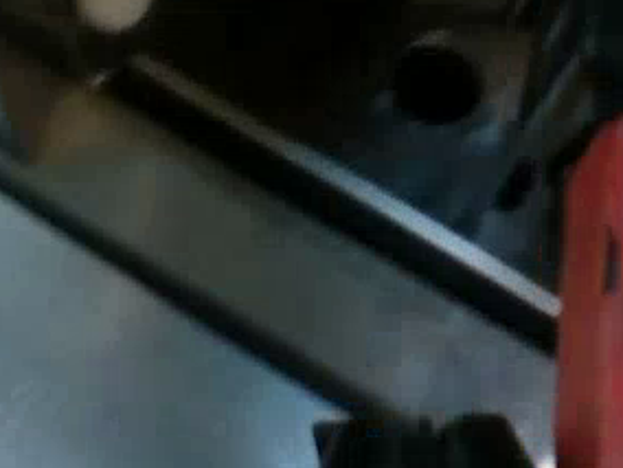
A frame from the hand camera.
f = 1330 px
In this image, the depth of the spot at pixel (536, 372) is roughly 243 millimeters.
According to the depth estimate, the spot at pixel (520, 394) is 242 millimeters from the camera.
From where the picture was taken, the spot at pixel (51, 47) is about 251 millimeters away.
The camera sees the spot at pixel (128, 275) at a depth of 248 millimeters.
